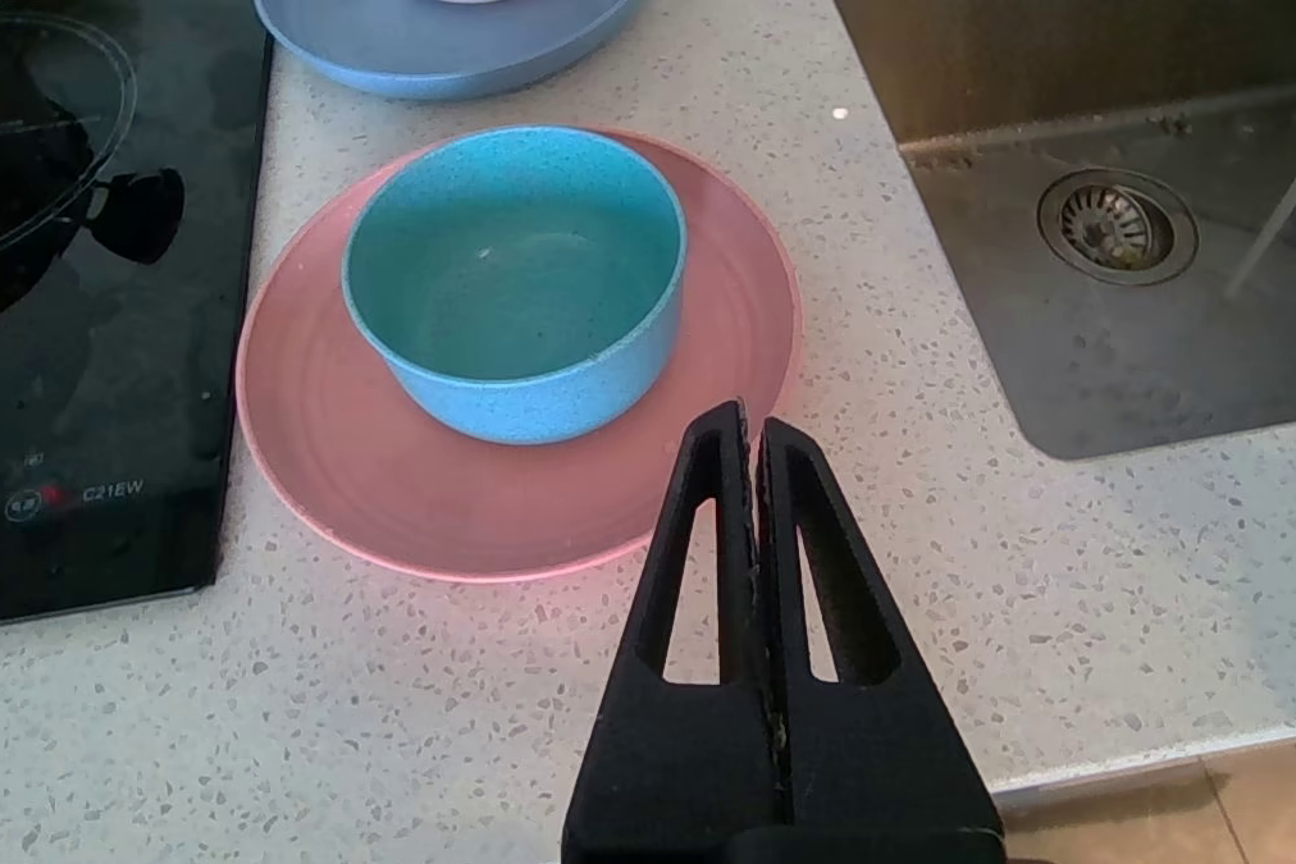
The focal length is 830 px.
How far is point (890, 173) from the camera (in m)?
0.320
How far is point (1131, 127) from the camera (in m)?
0.587
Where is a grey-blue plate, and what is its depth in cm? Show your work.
Pixel: (411, 49)
Edge pixels: (288, 49), (594, 49)
Size in pixels = 594 - 288 = 306 px
True size ≈ 11.8 cm
Distance from the camera = focal length × true size / size in pixels = 830 × 11.8 / 306 = 32.0 cm
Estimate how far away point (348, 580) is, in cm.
24.3
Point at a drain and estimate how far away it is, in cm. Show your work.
Pixel: (1117, 222)
Edge pixels: (1038, 221), (1196, 233)
Size in pixels = √((1196 - 1038)² + (233 - 221)²) = 158 px
True size ≈ 10.4 cm
Distance from the camera = focal length × true size / size in pixels = 830 × 10.4 / 158 = 54.6 cm
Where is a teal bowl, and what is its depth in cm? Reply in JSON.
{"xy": [514, 257], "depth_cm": 27.3}
